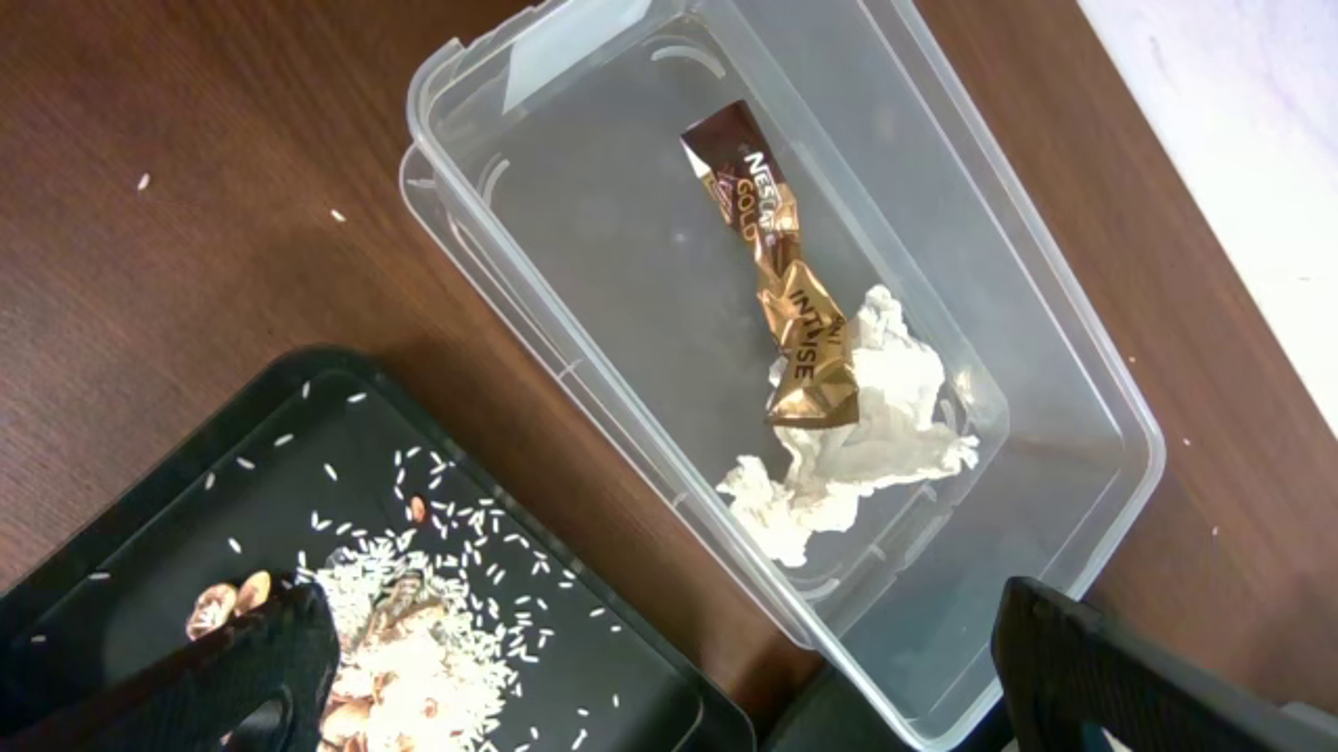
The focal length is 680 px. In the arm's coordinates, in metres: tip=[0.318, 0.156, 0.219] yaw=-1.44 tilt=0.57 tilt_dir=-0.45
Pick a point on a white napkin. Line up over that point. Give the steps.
White napkin: at (868, 427)
Going straight down, the gripper lands at: (500, 457)
Gap right in the image ≈ 0.177 m
Gap up in the image ≈ 0.014 m
Image right, in the arm's axes = (cos(yaw), sin(yaw)) = (cos(-1.44), sin(-1.44)) = (0.130, -0.991)
Image up, in the arm's axes = (-sin(yaw), cos(yaw)) = (0.991, 0.130)
Move = gap right · image right + gap up · image up = 0.177 · (0.130, -0.991) + 0.014 · (0.991, 0.130) = (0.037, -0.174) m
Target = tip + move = (0.318, 0.156) + (0.037, -0.174) = (0.355, -0.018) m
Distance to move = √(0.037² + (-0.174)²) = 0.178 m
Already lined up (within 0.02 m)? 0.178 ≥ 0.02, so no
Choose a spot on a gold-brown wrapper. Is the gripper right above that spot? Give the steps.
Gold-brown wrapper: at (778, 283)
Going straight down, the gripper lands at: (500, 457)
Gap right in the image ≈ 0.125 m
Gap up in the image ≈ 0.083 m
Image right, in the arm's axes = (cos(yaw), sin(yaw)) = (cos(-1.44), sin(-1.44)) = (0.130, -0.991)
Image up, in the arm's axes = (-sin(yaw), cos(yaw)) = (0.991, 0.130)
Move = gap right · image right + gap up · image up = 0.125 · (0.130, -0.991) + 0.083 · (0.991, 0.130) = (0.099, -0.113) m
Target = tip + move = (0.318, 0.156) + (0.099, -0.113) = (0.417, 0.043) m
Distance to move = √(0.099² + (-0.113)²) = 0.150 m
Lined up (within 0.02 m)? 0.150 ≥ 0.02, so no
